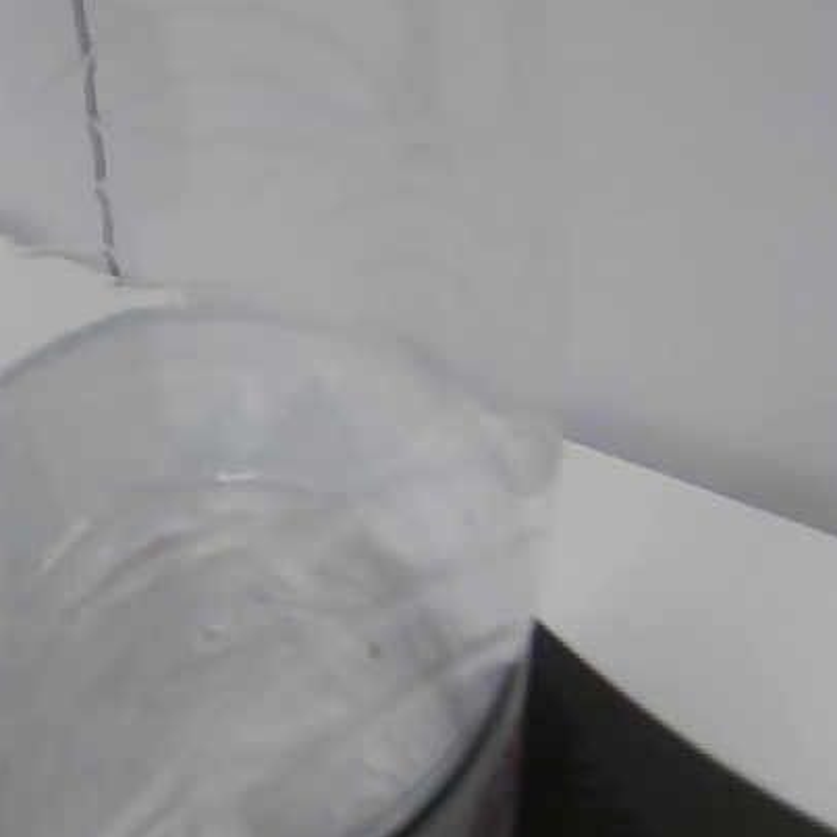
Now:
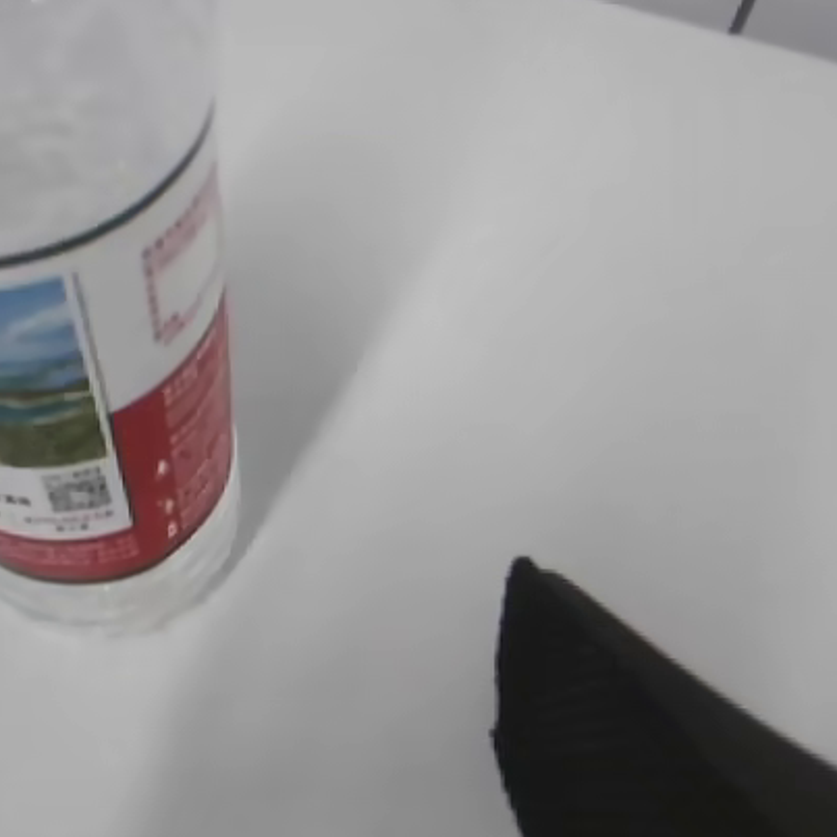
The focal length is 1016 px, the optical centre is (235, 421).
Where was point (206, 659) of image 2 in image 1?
out of view
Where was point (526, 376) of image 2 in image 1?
out of view
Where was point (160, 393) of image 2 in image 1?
out of view
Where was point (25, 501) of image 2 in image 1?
out of view
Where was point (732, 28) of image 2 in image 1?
out of view
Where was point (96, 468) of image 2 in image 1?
out of view
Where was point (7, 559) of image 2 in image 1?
out of view
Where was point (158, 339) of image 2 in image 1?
out of view
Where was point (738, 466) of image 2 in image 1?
out of view
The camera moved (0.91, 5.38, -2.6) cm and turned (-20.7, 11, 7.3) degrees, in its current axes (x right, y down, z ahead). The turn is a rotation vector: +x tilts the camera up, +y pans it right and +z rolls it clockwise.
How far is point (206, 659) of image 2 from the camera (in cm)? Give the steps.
In image 1: out of view, so can't triangulate
Estimated depth ≈ 23.0 cm
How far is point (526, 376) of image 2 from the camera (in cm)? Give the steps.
In image 1: out of view, so can't triangulate
Estimated depth ≈ 27.2 cm
